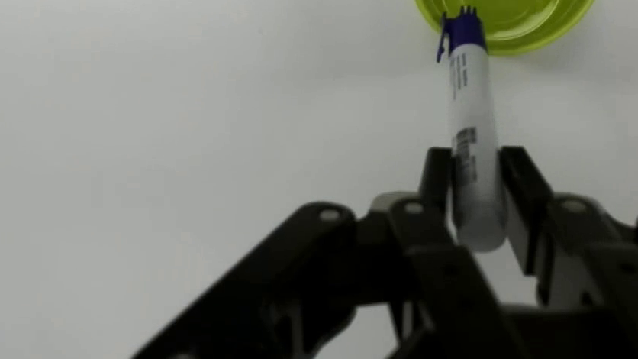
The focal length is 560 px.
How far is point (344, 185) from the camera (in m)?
0.374
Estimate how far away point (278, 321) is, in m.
0.095
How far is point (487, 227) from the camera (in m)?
0.149
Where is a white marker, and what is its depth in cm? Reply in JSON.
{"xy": [478, 189], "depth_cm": 15.3}
